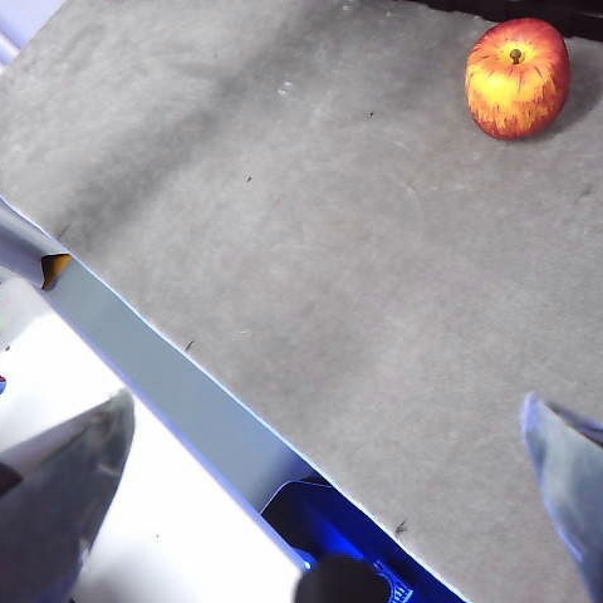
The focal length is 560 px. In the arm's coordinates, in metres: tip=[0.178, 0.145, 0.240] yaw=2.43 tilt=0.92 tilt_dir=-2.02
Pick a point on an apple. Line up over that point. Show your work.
Apple: at (518, 77)
Where the gripper would land: (460, 532)
Gap right in the picture ≈ 0.073 m
Gap up in the picture ≈ 0.261 m
Picture right, in the arm's axes = (cos(yaw), sin(yaw)) = (cos(2.43), sin(2.43)) = (-0.757, 0.653)
Picture up, in the arm's axes = (-sin(yaw), cos(yaw)) = (-0.653, -0.757)
Move = gap right · picture right + gap up · picture up = 0.073 · (-0.757, 0.653) + 0.261 · (-0.653, -0.757) = (-0.226, -0.150) m
New position = tip + move = (0.178, 0.145) + (-0.226, -0.150) = (-0.048, -0.005) m
Length of the move = √((-0.226)² + (-0.150)²) = 0.271 m
Lined up before the move (within 0.02 m)? 0.271 ≥ 0.02, so no
